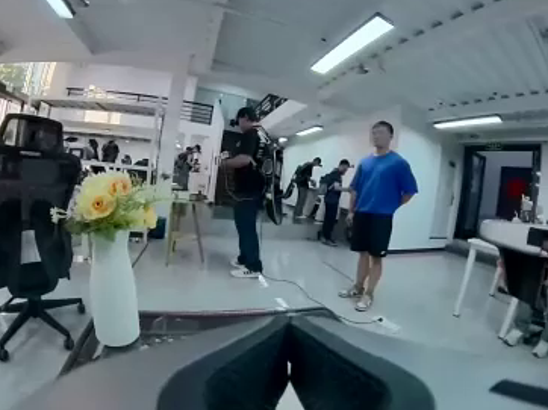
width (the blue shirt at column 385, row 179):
0.53 metres
